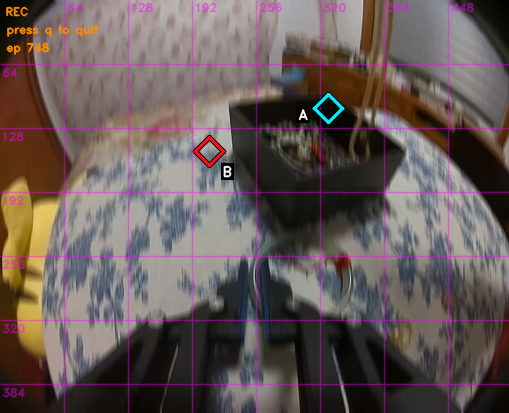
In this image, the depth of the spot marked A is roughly 8.0 inches.
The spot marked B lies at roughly 8.5 inches from the camera.
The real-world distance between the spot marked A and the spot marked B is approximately 6.1 inches.
